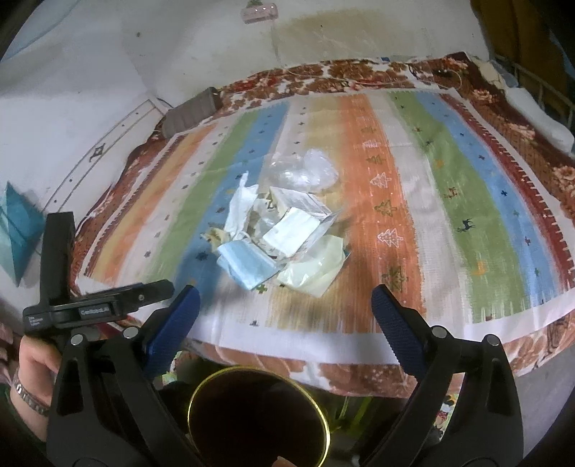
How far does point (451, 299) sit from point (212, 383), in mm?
roughly 400 mm
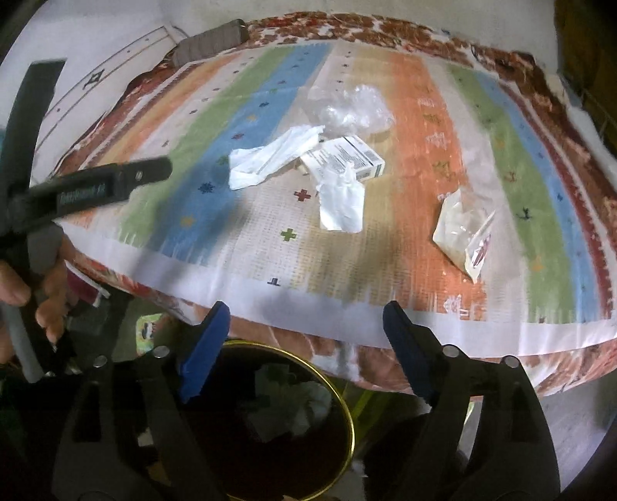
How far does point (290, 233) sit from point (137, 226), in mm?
roughly 250 mm
